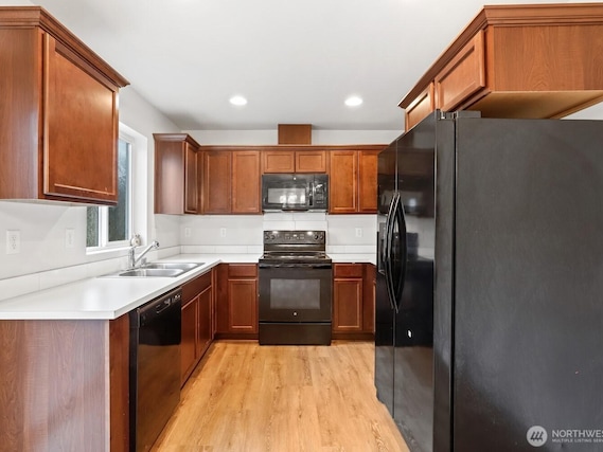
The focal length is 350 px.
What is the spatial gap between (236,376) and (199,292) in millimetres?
746

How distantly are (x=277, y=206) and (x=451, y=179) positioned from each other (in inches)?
103

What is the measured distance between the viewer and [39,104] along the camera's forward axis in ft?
4.76

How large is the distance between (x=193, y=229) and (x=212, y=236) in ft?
0.82

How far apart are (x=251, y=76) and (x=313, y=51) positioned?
0.61 metres

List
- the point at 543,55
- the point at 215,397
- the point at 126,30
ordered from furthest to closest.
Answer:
the point at 215,397, the point at 126,30, the point at 543,55

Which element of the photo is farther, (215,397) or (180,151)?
(180,151)

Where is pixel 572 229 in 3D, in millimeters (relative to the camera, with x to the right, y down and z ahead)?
(1121, 13, 1517)

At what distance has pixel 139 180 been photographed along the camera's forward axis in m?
3.35

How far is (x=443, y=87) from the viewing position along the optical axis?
190 cm

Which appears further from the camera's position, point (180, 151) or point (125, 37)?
point (180, 151)

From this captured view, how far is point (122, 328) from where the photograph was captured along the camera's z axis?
1554 millimetres

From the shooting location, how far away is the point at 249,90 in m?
3.05

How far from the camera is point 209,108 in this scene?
3.51 meters

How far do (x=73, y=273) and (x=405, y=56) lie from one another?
8.58 feet

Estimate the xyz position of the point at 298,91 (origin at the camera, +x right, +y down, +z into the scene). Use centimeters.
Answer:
(-3, -117, 308)

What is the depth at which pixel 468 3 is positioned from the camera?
6.20 feet

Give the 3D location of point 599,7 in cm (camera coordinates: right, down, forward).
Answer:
(119, -87, 147)

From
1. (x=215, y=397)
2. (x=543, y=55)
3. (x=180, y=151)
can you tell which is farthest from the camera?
(x=180, y=151)

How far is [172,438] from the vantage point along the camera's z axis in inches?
80.0

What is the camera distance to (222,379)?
2.81 metres

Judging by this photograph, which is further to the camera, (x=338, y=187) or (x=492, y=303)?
(x=338, y=187)

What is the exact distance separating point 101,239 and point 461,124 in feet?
8.67
